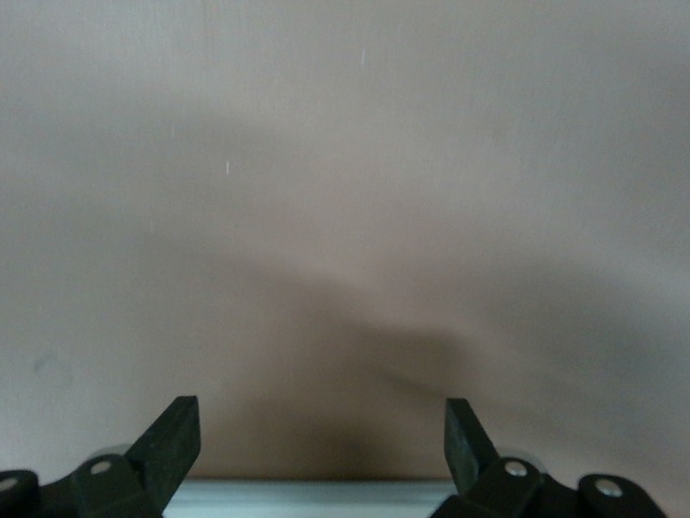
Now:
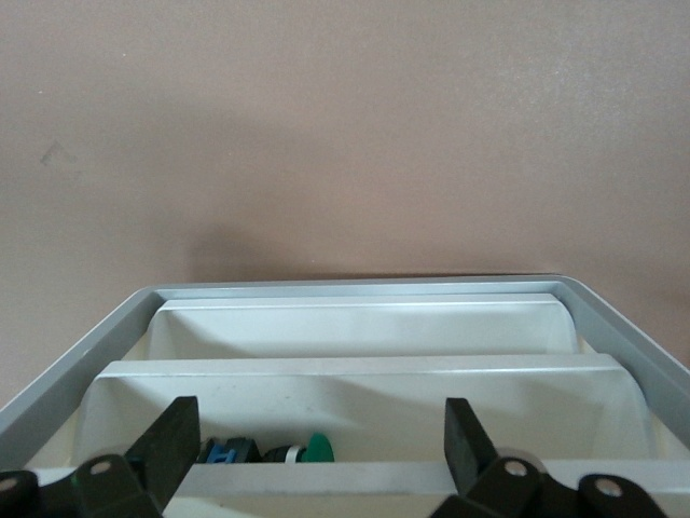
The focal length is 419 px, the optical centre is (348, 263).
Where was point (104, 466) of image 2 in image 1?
on the gripper
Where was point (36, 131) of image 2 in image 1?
[32, 342]
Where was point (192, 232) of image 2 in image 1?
hidden
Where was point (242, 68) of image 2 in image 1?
[241, 304]
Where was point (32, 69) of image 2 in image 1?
[36, 291]
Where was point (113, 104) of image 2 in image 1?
[113, 324]
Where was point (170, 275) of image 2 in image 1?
hidden
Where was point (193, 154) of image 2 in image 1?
[189, 371]
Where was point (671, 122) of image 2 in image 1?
[622, 367]
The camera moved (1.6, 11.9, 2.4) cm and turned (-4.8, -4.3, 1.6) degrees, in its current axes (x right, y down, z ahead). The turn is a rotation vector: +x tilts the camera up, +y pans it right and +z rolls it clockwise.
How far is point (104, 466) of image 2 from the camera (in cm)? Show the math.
Same point in image 1: it moves with the camera, so can't triangulate
Depth by eye: about 10.6 cm
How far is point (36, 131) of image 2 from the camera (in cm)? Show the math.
Same point in image 1: (32, 342)
Lens distortion: small
Without the rotation = (32, 342) rotated by (4.8, 4.3, -1.6) degrees = (84, 311)
Shift in y = 311 - 131 = 180 px
Pixels from centre = 311 - 263 = 48 px
Depth = (focal length * move down - pixels from centre * move ahead) / shift = (419 * 11.9 - 48 * 2.4) / 180 = (4986.1 - 115.2) / 180 = 4870.9 / 180 = 27.1 cm
